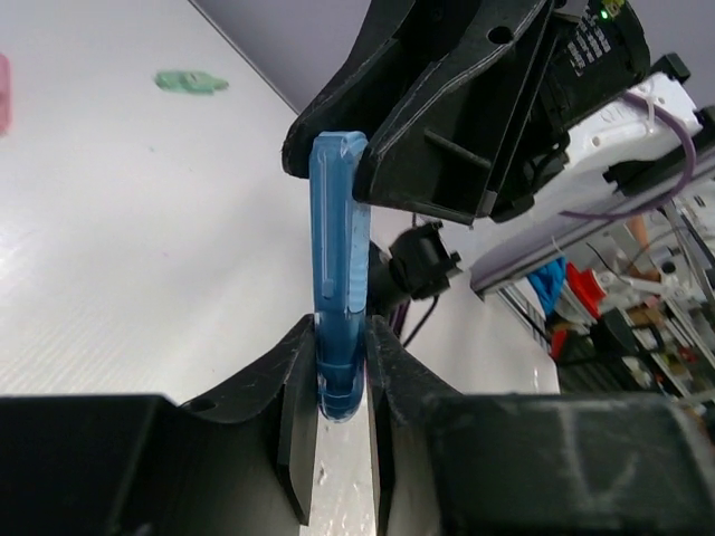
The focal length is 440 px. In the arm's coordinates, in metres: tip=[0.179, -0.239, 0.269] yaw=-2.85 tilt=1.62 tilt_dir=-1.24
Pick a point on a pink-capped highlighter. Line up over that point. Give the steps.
Pink-capped highlighter: at (3, 127)
Going straight down, the gripper lands at: (91, 491)
Error right in the image ~ -0.173 m
Error up in the image ~ 0.248 m
Image right, in the arm's axes = (cos(yaw), sin(yaw)) = (cos(-2.85), sin(-2.85)) = (-0.958, -0.287)
Image up, in the arm's axes = (-sin(yaw), cos(yaw)) = (0.287, -0.958)
Move = error right * image right + error up * image up = -0.173 * (-0.958, -0.287) + 0.248 * (0.287, -0.958) = (0.237, -0.188) m
Goal = tip + move = (0.179, -0.239) + (0.237, -0.188) = (0.416, -0.427) m
Length of the move = sqrt(0.237**2 + (-0.188)**2) = 0.303 m
Already lined up (within 0.02 m)? 0.303 >= 0.02, so no
